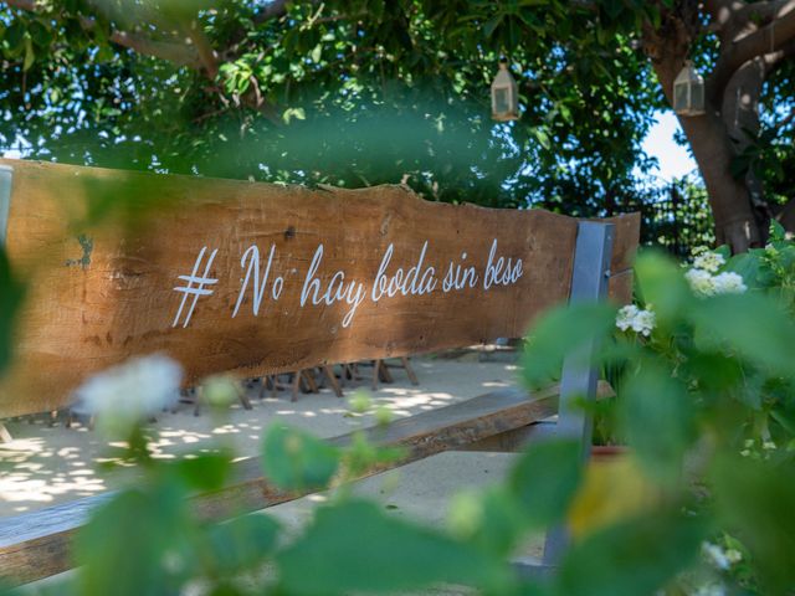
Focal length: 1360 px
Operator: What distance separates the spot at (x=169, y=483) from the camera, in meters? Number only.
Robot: 0.923
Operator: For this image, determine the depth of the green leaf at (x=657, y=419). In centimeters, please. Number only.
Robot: 94.3
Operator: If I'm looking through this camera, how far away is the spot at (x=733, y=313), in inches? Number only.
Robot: 36.7
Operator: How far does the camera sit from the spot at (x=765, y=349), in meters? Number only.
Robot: 0.924
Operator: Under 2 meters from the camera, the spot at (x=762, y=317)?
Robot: yes
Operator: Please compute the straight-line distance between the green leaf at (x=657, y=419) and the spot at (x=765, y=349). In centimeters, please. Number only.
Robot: 8.7
